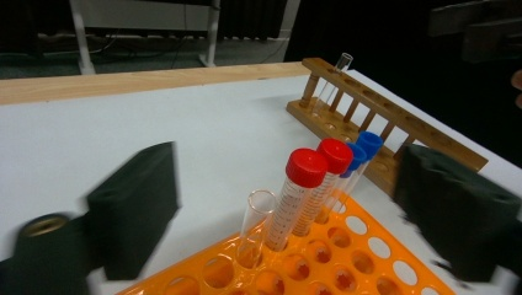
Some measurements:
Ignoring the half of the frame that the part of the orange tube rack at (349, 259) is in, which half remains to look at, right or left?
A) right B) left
B

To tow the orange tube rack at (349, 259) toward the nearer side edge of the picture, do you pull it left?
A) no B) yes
A

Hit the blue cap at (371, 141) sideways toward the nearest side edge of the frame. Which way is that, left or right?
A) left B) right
B

